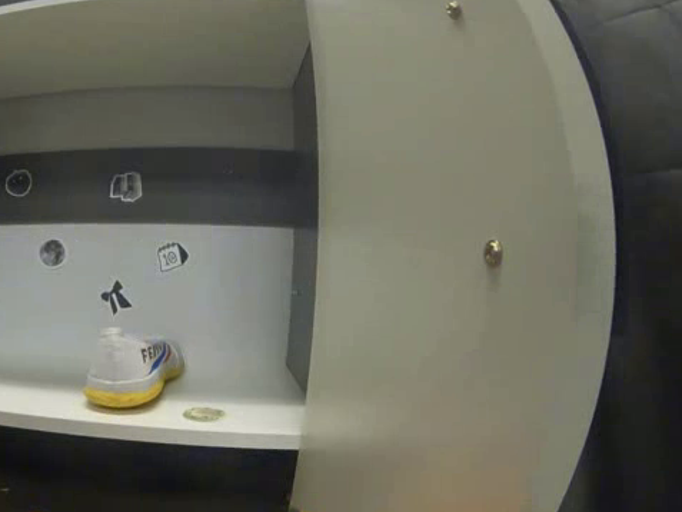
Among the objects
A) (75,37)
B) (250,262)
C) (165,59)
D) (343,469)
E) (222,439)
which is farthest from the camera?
(250,262)

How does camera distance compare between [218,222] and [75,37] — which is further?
[218,222]

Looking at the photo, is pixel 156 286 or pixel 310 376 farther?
pixel 156 286

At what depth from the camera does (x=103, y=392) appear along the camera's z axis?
1.088 ft

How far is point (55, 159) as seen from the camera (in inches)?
21.19

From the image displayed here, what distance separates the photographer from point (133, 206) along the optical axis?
0.567 meters

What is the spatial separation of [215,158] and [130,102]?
0.515ft

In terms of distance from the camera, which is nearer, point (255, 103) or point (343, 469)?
point (343, 469)

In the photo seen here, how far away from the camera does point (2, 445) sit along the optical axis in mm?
443

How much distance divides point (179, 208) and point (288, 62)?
0.881ft

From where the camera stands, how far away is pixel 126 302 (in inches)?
21.93

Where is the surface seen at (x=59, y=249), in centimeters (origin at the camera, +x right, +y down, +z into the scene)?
(-37.5, -2.1, 53.4)

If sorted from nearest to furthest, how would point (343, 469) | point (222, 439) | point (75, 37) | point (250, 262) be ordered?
1. point (343, 469)
2. point (222, 439)
3. point (75, 37)
4. point (250, 262)

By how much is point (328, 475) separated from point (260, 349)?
0.369 meters

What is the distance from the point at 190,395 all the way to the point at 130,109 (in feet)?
1.494

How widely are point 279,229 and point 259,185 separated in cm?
7.4

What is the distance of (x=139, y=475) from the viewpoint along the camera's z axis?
1.615 feet

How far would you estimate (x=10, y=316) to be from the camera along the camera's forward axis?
0.506 meters

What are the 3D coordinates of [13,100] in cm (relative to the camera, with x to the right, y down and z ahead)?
(-45.1, -29.5, 52.3)

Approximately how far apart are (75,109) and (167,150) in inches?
6.33

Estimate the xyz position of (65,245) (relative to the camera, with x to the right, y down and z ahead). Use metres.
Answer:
(-0.367, -0.027, 0.537)

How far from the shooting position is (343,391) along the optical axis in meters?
0.255

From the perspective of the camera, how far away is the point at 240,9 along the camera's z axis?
0.411m
